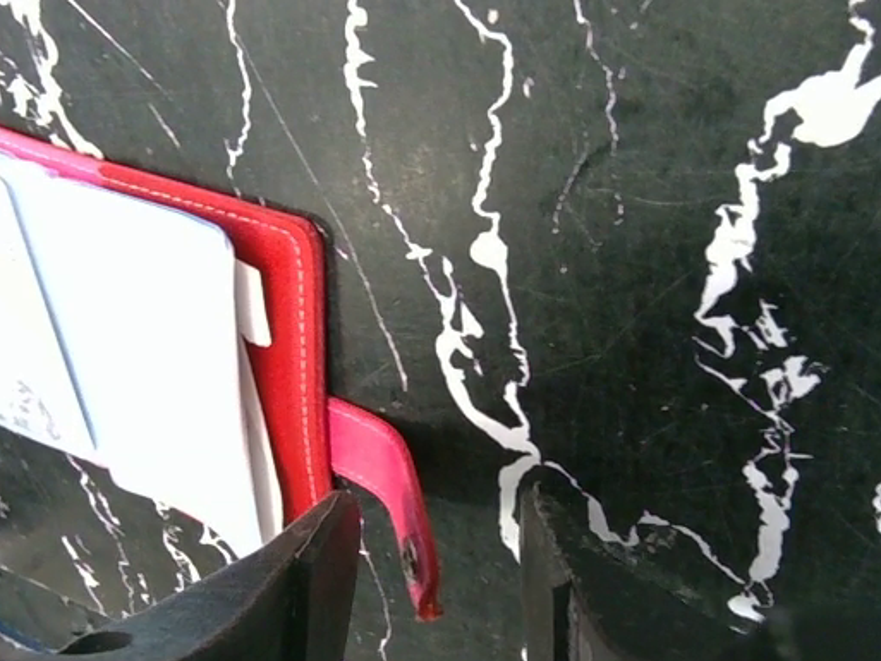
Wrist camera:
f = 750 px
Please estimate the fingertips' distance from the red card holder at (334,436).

About 36 mm from the red card holder.

